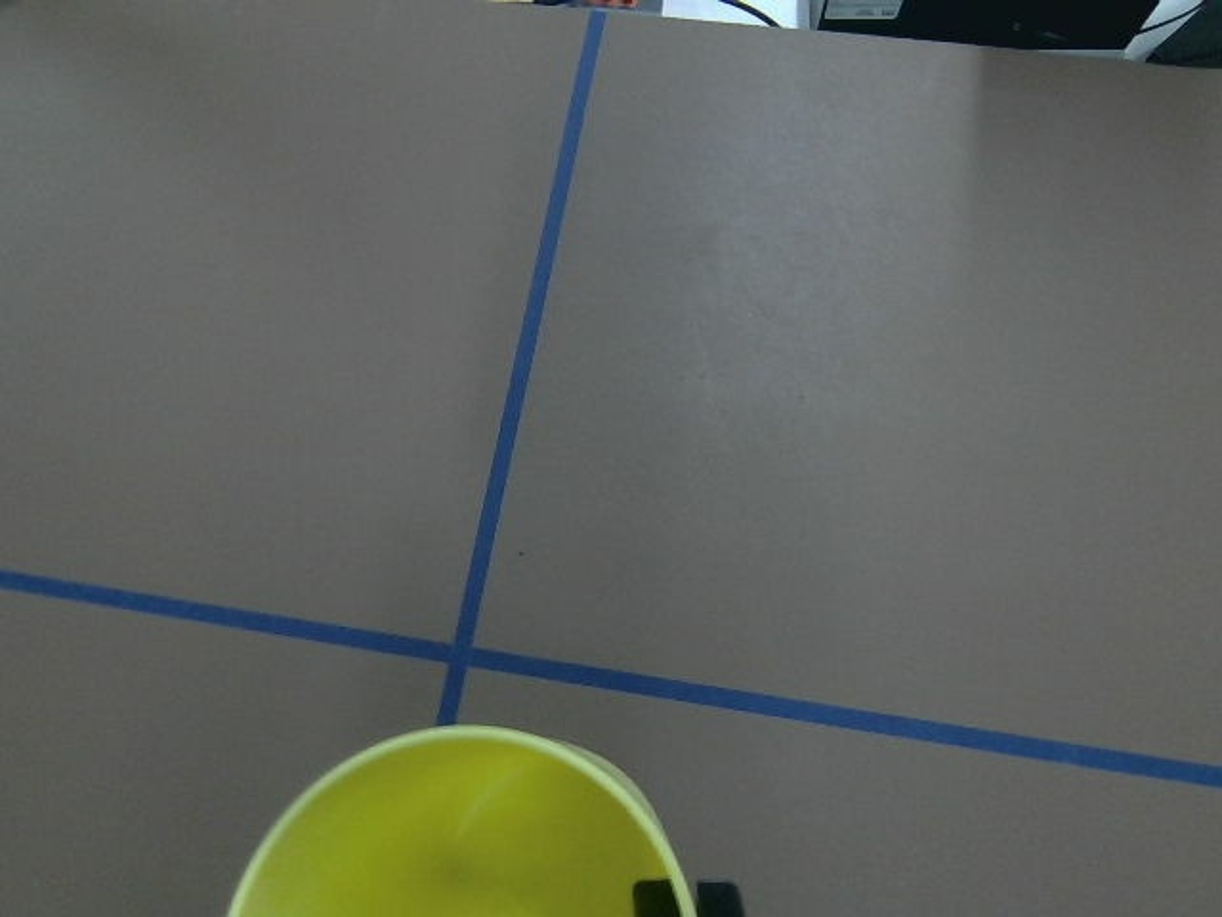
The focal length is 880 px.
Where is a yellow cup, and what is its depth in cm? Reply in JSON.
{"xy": [451, 820], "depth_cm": 20.6}
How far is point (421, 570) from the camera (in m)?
0.47
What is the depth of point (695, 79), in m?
0.54
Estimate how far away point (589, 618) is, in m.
0.46
